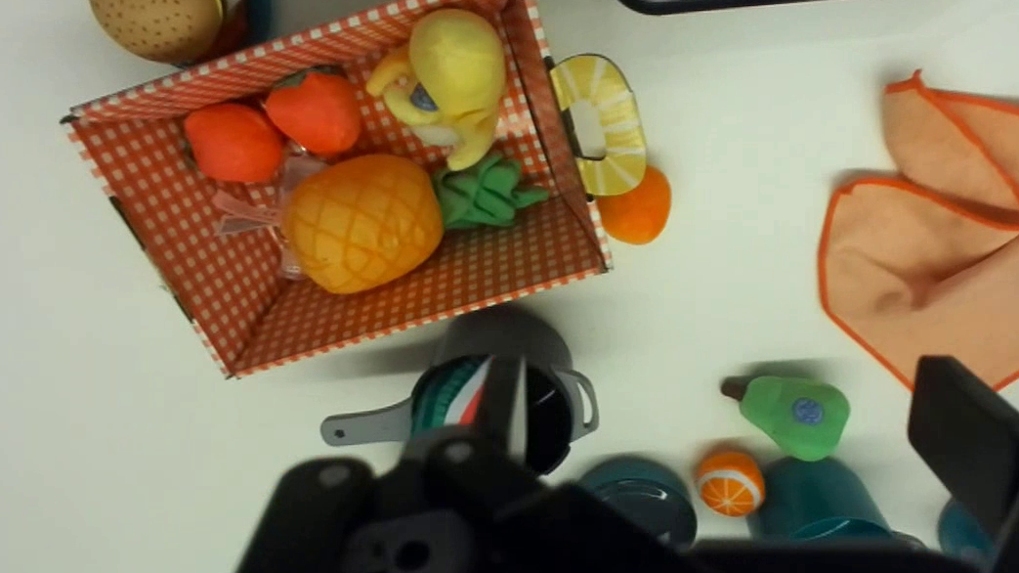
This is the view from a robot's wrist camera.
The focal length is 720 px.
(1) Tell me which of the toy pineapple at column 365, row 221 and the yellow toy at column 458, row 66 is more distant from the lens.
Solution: The toy pineapple
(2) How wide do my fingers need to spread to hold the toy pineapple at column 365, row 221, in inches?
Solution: 3.7 in
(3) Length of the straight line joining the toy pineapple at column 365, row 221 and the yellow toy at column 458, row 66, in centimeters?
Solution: 11.5 cm
